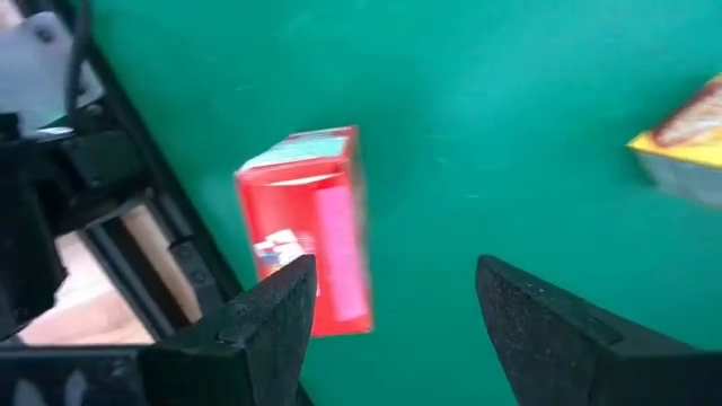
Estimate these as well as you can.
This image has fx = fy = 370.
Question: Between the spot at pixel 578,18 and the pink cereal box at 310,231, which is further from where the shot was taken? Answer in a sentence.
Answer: In this photo, of the pink cereal box at 310,231 and the spot at pixel 578,18, the more distant one is the spot at pixel 578,18.

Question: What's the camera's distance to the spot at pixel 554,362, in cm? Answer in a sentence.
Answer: From where the picture was taken, the spot at pixel 554,362 is about 6.9 cm away.

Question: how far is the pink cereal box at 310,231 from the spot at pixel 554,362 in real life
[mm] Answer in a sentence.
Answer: The estimated distance from the pink cereal box at 310,231 to the spot at pixel 554,362 is 87 mm.

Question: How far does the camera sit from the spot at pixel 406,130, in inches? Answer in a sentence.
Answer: The distance between the lens and the spot at pixel 406,130 is 9.4 in.

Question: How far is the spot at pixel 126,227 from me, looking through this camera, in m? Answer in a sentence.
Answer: In this image, the depth of the spot at pixel 126,227 is roughly 0.242 m.

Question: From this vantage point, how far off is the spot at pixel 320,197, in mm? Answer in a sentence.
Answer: Measured from the camera, the spot at pixel 320,197 is 128 mm away.

